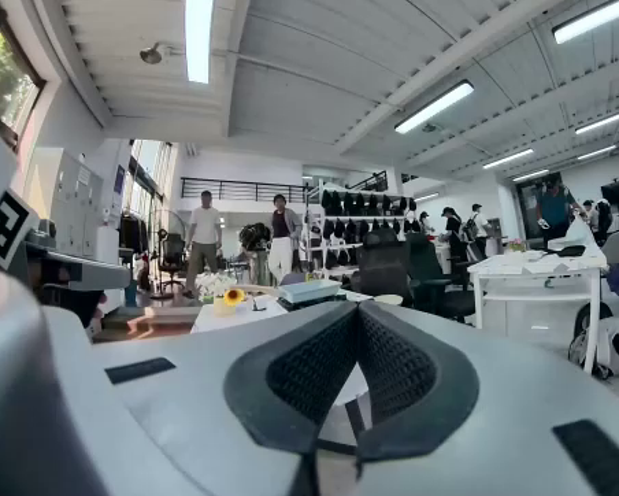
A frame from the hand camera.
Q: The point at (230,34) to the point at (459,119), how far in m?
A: around 3.4 meters
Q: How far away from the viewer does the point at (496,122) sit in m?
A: around 2.1 meters
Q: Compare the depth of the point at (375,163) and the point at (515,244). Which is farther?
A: the point at (375,163)
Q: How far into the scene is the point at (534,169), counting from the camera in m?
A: around 3.0 meters
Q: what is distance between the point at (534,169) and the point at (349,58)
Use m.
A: around 5.4 meters
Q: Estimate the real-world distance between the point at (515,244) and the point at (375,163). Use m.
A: around 3.5 meters
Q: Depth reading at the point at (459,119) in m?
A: around 2.4 meters
